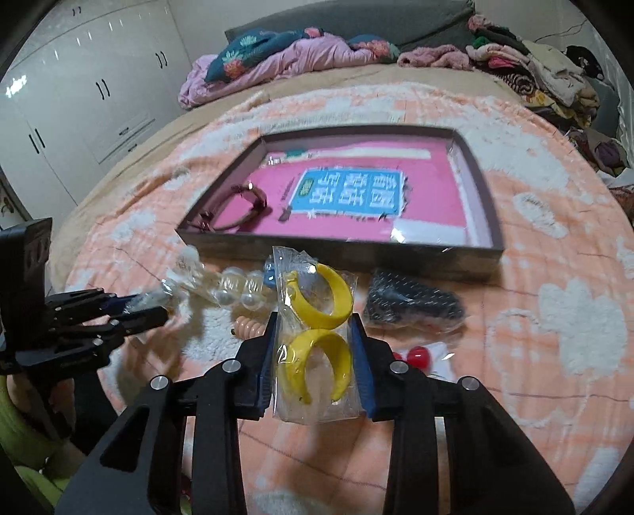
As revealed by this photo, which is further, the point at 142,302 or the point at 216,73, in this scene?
the point at 216,73

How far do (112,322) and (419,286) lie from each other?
224 mm

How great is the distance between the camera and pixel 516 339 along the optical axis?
125 mm

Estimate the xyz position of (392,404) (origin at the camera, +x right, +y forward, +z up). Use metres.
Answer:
(0.024, 0.063, -0.044)

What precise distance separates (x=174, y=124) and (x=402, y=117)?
133.2cm

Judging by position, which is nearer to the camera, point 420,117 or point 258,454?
point 258,454

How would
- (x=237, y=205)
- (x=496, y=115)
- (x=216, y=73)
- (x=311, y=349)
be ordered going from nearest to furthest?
1. (x=311, y=349)
2. (x=237, y=205)
3. (x=496, y=115)
4. (x=216, y=73)

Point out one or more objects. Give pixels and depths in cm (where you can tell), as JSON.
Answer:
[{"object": "rumpled purple quilt", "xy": [277, 56], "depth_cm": 107.4}, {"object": "dark red bracelet", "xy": [242, 206]}, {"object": "dark bag", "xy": [412, 303], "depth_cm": 14.6}, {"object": "shallow box", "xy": [341, 242], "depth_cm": 16.9}]

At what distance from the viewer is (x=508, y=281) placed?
0.498 feet

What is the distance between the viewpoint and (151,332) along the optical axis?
205 millimetres

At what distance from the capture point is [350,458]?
11.3 centimetres

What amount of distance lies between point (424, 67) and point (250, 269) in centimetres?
137.5

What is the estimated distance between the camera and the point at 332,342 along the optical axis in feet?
0.340

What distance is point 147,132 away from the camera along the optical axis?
176.1 centimetres

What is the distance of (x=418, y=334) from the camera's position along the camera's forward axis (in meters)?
0.155

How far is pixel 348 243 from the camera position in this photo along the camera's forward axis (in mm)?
167

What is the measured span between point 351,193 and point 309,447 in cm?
23.7

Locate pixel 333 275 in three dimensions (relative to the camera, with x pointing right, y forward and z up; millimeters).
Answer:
(9, 125, -7)
